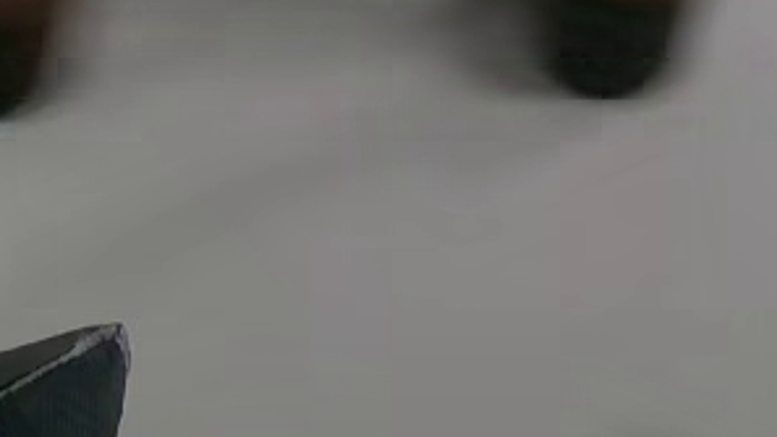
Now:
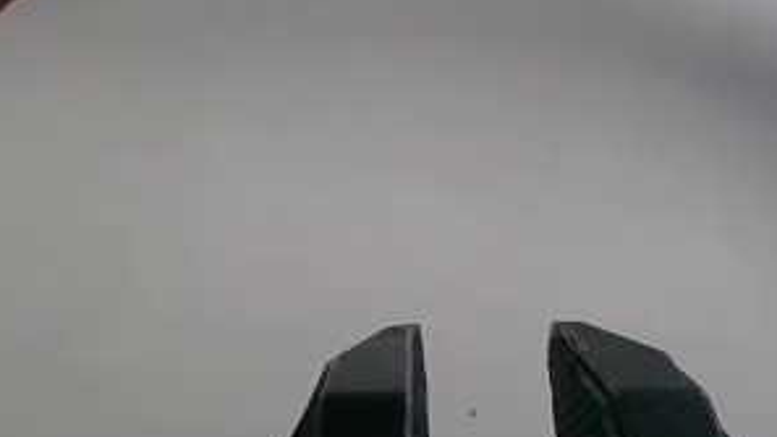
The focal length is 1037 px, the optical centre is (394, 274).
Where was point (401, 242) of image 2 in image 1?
out of view
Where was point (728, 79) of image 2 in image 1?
out of view
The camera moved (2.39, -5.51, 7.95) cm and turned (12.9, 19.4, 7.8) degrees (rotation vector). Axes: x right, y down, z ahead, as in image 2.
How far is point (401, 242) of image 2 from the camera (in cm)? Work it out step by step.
Match in image 1: out of view, so can't triangulate
Depth ≈ 17.6 cm
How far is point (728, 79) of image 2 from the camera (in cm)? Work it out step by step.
Match in image 1: out of view, so can't triangulate
Depth ≈ 24.3 cm
